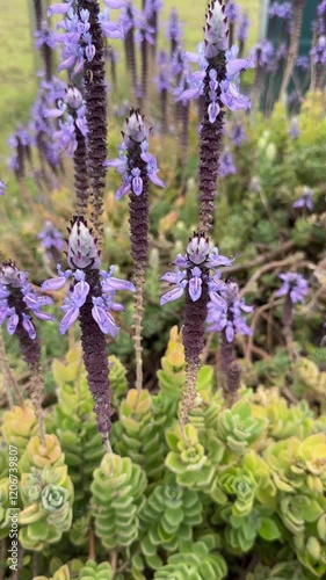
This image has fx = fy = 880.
Question: Compare pixel <280, 488> with the purple flower spike near <196, 270>: which one is closer to the camera?
Answer: purple flower spike near <196, 270>

Question: At what distance from the camera does the flower cluster near <84, 285> appear, in millimetres? Just the number.
Answer: 579

Question: Is pixel <70, 138> further back in the scene than pixel <94, 339>? True or false?
Answer: true

Question: What distance is the succulent plant near <117, 500> from the camera at, in millimetres? Just the number.
Answer: 700

